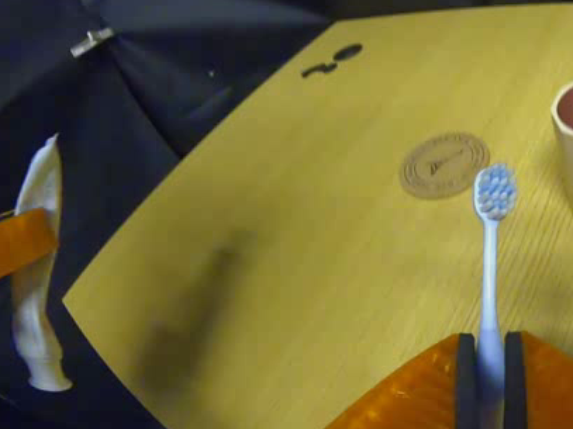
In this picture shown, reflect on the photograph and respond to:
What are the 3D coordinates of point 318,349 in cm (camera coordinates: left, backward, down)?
(-1.7, -33.8, 11.6)

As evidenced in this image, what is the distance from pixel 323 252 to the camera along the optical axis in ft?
1.341

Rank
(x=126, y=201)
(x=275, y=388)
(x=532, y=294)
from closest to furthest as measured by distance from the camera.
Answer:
(x=532, y=294) < (x=275, y=388) < (x=126, y=201)

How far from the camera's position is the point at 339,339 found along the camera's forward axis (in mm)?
333

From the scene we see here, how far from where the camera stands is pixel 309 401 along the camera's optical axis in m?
0.311

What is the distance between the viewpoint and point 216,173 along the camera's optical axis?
640mm

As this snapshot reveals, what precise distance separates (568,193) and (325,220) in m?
0.229

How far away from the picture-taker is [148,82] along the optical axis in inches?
39.65

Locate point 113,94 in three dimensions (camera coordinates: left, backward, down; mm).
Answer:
(424, -966, -272)

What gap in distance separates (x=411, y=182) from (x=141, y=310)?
35.4 cm

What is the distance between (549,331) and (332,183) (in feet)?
0.937

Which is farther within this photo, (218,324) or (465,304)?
(218,324)

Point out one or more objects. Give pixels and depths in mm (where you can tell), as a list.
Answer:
- toothbrush (492, 258)
- coaster (442, 165): 400 mm

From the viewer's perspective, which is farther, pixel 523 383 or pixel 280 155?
pixel 280 155

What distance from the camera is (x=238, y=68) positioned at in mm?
972

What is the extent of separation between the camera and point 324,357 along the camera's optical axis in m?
0.331

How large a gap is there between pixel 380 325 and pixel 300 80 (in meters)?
0.534

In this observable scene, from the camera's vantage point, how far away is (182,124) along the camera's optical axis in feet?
3.539
